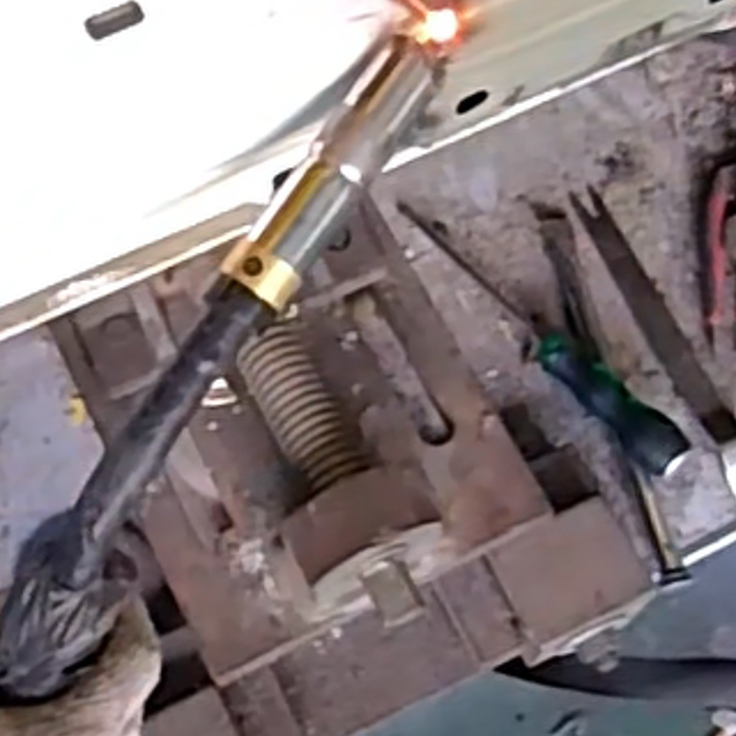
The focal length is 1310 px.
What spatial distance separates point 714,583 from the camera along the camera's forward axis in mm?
1364

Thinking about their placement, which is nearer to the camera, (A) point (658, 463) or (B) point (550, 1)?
(B) point (550, 1)

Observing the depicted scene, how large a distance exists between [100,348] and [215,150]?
0.184 metres

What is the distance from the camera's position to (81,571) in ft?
1.388

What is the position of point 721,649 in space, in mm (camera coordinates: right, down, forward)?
(356, 285, 1331)

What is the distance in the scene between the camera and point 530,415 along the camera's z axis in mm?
868

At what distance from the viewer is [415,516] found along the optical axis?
52.2 cm

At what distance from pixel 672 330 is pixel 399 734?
577 mm

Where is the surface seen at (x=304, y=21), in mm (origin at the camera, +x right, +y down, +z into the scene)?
(-21, -115, 440)

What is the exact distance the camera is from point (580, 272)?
90.2 centimetres

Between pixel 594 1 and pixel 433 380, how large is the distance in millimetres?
204

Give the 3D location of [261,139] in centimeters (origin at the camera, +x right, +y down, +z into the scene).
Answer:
(-3.7, -7.8, 44.8)

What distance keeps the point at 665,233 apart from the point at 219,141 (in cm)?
53.4

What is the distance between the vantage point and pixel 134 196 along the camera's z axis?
0.449m

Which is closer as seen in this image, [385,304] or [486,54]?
[486,54]

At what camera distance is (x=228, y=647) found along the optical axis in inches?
22.34

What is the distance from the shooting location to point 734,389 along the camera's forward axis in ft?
2.849

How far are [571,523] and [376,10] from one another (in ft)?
1.379

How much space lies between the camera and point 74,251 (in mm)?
467

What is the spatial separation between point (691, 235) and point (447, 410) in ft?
1.222

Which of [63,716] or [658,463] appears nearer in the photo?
[63,716]

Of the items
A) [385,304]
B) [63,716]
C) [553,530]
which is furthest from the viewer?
[553,530]

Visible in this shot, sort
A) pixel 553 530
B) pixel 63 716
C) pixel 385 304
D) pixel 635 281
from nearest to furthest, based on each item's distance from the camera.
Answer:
pixel 63 716
pixel 385 304
pixel 553 530
pixel 635 281
